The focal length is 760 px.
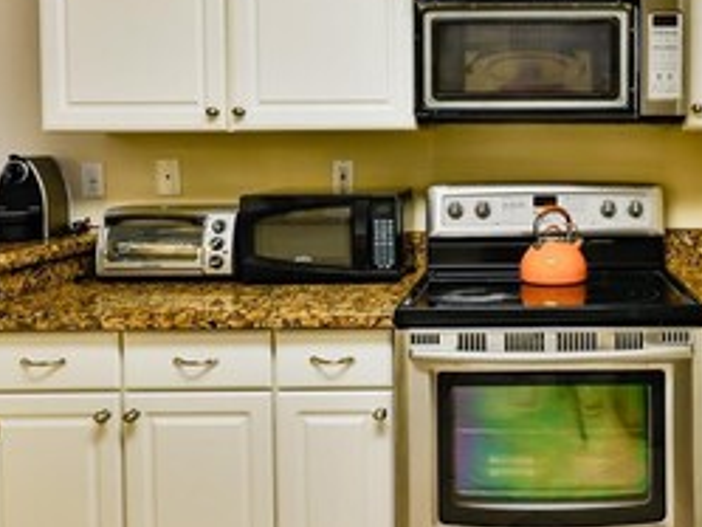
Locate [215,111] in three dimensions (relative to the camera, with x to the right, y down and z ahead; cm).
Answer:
(-37, -45, 231)

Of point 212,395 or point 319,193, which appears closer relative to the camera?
point 212,395

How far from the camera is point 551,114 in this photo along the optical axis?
2.02 meters

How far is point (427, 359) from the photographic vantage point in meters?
1.90

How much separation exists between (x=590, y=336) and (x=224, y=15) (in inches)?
53.8

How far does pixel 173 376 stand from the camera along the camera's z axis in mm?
2097

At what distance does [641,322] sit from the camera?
1779 millimetres

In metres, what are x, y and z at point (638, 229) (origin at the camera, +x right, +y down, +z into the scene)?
(0.89, -0.10, 2.23)

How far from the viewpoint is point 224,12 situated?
2.25 metres

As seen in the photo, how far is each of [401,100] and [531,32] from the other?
0.42 metres

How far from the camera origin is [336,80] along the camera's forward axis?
87.0 inches

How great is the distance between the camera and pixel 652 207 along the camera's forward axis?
2.21m

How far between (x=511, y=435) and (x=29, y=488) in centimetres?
120

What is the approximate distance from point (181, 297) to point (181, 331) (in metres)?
0.17

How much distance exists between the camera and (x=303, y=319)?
1.98 metres

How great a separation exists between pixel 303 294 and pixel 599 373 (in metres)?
0.82

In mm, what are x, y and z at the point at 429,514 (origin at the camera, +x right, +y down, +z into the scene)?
(216, 600, 1970)

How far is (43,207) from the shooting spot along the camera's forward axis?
8.40ft

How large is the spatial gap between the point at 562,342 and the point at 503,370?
0.53 feet

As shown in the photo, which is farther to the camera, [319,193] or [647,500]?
[319,193]

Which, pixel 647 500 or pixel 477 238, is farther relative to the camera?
pixel 477 238
